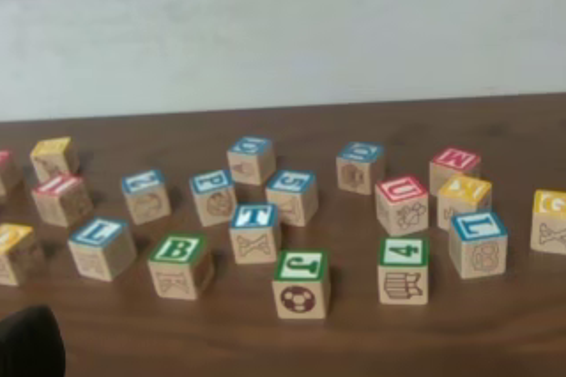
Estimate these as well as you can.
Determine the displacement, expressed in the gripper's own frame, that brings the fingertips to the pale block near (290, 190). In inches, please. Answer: left 1.6 inches, down 5.3 inches and forward 11.9 inches
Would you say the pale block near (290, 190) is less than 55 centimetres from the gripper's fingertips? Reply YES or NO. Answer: YES
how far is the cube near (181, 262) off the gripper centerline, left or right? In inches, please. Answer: left 4.0 inches
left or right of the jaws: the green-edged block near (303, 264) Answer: left
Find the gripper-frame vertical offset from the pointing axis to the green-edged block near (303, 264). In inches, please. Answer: down 5.5 inches
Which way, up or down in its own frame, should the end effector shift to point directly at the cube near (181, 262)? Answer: down
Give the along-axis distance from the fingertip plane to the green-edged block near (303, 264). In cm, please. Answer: roughly 21.6 centimetres
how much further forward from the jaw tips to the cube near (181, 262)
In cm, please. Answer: roughly 22.4 centimetres
